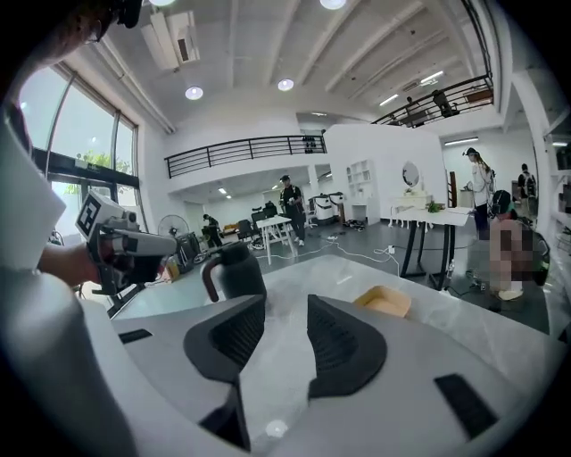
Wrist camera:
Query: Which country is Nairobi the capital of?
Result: Nairobi is the capital of Kenya.
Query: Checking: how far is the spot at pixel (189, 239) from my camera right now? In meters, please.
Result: 3.35 metres.
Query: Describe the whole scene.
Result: A wide-angle view shows a gripper with two dark jaws over a pale table, with a dark jug and a small tan tray on it. Behind it is a bright, high-ceilinged white room with large windows on the left and a railed upper level. Several people are standing or working among tables and equipment in the background.
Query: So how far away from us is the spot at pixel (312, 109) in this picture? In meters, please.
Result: 4.69 metres.
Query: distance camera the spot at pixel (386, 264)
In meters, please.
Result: 1.58 metres.
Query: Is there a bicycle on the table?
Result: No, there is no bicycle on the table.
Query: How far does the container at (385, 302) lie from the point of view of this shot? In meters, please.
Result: 0.29 metres.
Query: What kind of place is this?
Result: It is a large, bright indoor room with white walls and a high ceiling.
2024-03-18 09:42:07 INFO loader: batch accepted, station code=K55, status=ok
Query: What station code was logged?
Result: The logged station code is K55.
